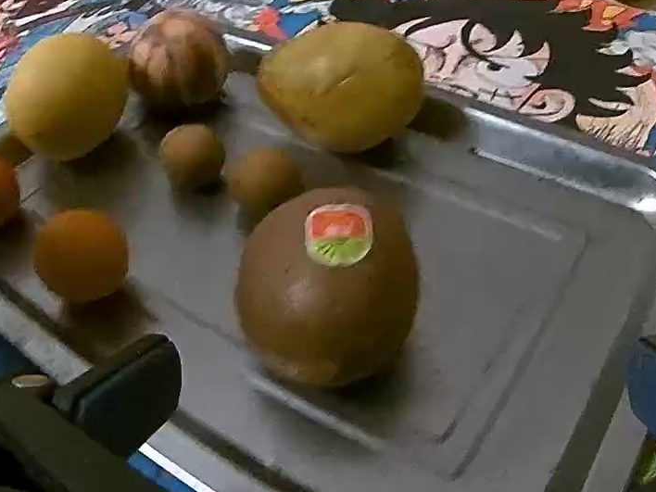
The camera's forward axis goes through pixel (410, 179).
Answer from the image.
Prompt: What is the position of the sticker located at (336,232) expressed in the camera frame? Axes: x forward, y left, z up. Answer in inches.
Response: (7.7, 0.8, -0.6)

